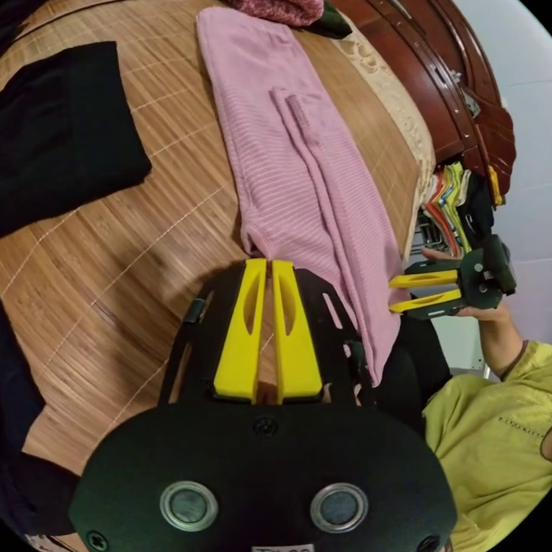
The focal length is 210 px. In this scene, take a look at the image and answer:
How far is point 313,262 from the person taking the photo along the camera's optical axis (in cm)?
27.3

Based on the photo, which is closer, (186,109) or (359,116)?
(186,109)

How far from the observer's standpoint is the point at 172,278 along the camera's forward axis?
189mm

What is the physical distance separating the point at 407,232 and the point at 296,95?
1.652 feet

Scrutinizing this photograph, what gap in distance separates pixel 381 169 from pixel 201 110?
506 mm

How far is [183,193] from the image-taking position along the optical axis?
7.80 inches

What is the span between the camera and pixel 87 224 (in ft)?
0.46

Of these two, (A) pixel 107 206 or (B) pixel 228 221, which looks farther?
(B) pixel 228 221

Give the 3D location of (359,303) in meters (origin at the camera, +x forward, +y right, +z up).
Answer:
(0.320, 0.135, -0.045)

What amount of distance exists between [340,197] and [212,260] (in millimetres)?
226

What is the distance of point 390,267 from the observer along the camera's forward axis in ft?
1.37

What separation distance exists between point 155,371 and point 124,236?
0.13 meters

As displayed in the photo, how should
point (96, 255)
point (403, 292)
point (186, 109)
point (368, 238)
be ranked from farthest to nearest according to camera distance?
1. point (403, 292)
2. point (368, 238)
3. point (186, 109)
4. point (96, 255)

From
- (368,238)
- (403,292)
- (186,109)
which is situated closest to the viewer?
(186,109)

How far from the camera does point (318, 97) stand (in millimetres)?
320

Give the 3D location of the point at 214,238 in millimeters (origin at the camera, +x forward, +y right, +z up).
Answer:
(218, -67, 40)

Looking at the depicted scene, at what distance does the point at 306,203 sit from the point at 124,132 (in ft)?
0.78

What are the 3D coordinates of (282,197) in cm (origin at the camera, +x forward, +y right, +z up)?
(24.8, 0.9, 9.8)

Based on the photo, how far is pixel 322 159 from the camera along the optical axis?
0.29 metres

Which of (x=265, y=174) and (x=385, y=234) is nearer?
(x=265, y=174)

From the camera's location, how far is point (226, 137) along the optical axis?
21.6cm

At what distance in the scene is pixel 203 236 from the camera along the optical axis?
0.21 m

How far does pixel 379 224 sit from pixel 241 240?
1.026ft
